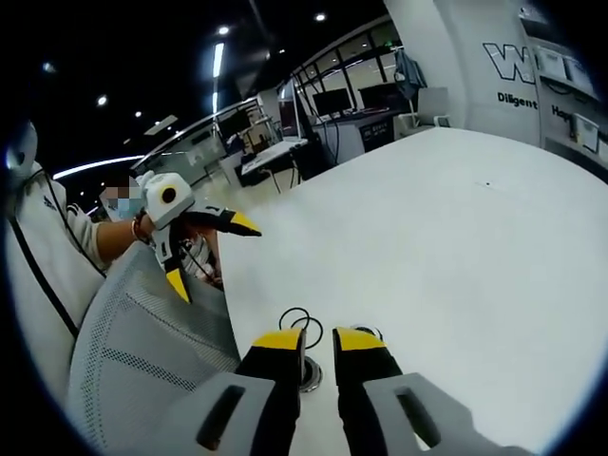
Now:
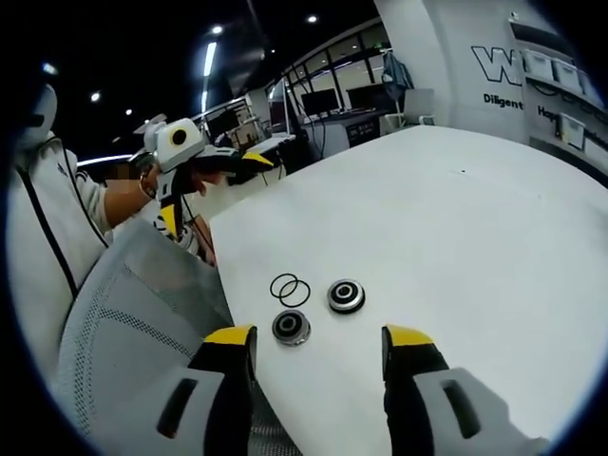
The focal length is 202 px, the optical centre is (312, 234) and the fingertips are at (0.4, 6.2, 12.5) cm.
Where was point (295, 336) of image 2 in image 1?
[306, 386]
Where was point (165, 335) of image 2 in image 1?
[172, 374]
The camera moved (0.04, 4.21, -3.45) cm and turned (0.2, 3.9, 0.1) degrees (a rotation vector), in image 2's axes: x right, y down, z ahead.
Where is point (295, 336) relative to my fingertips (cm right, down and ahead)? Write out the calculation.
Match in image 1: (306, 386)
Lens distortion: too large to triangulate
Estimated depth ≈ 18.9 cm
Right of the camera ≈ -1.7 cm
Down from the camera ≈ 10.5 cm
Offset = (right, down, depth) − fingertips = (-1.7, 10.5, 18.9) − (0.4, 6.2, 12.5) = (-2.1, 4.3, 6.4) cm
Between the fingers? no
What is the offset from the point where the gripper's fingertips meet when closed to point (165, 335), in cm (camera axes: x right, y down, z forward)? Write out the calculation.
Match in image 1: (172, 374)
Lens distortion: too large to triangulate
Estimated depth ≈ 17.2 cm
Right of the camera ≈ -17.6 cm
Down from the camera ≈ 12.2 cm
Offset = (right, down, depth) − fingertips = (-17.6, 12.2, 17.2) − (0.4, 6.2, 12.5) = (-18.0, 6.0, 4.7) cm
Between the fingers? no
